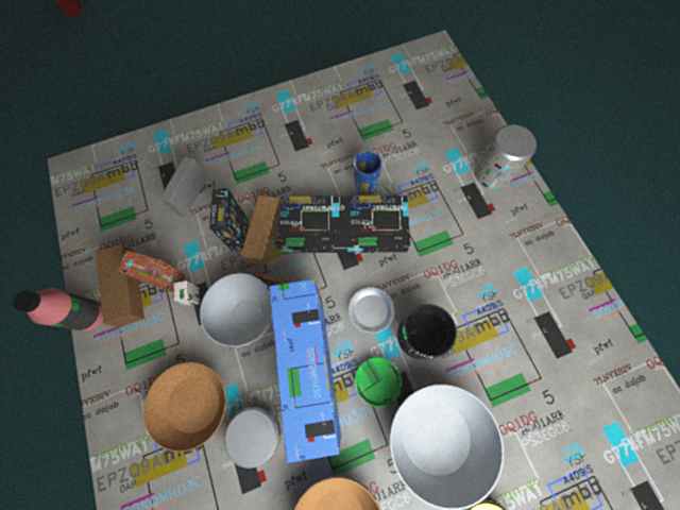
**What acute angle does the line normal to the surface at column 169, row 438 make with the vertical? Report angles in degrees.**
55

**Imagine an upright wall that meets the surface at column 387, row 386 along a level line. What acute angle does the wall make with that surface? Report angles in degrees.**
90

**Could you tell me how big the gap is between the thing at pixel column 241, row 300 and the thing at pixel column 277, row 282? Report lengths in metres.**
0.014

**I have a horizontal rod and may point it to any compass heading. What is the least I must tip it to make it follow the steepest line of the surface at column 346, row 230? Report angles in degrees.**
0

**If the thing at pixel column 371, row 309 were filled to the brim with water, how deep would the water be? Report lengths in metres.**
0.010

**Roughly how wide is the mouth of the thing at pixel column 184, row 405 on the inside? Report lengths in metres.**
0.127

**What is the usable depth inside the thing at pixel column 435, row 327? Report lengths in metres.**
0.077

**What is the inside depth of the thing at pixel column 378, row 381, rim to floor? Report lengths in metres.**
0.012

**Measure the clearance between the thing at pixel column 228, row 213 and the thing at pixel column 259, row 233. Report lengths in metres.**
0.007

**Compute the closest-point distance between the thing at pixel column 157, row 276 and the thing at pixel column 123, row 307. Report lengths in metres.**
0.015

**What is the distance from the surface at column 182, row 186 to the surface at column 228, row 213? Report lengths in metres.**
0.145

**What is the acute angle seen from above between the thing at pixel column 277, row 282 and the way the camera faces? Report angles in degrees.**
69

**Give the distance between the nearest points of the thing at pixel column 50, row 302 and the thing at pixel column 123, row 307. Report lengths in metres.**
0.021

